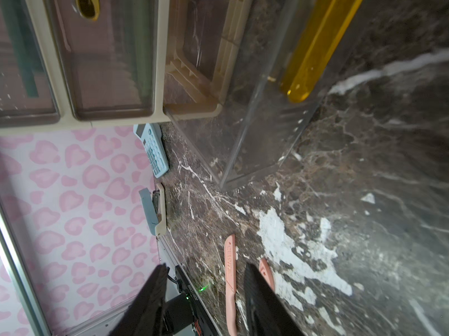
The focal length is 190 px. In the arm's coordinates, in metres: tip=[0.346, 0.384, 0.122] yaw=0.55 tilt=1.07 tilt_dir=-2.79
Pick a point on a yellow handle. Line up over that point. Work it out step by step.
Yellow handle: pixel (333, 13)
Going straight down, the gripper lands at: (327, 218)
Gap right in the image ≈ 0.016 m
Gap up in the image ≈ 0.109 m
Image right, in the arm's axes = (cos(yaw), sin(yaw)) = (cos(0.55), sin(0.55)) = (0.853, 0.523)
Image up, in the arm's axes = (-sin(yaw), cos(yaw)) = (-0.523, 0.853)
Move = gap right × image right + gap up × image up = 0.016 × (0.853, 0.523) + 0.109 × (-0.523, 0.853) = (-0.043, 0.101) m
Goal = tip + move = (0.346, 0.384) + (-0.043, 0.101) = (0.303, 0.485) m
Length of the move = √((-0.043)² + 0.101²) = 0.110 m
Lined up to begin with (within 0.02 m)? 0.110 ≥ 0.02, so no
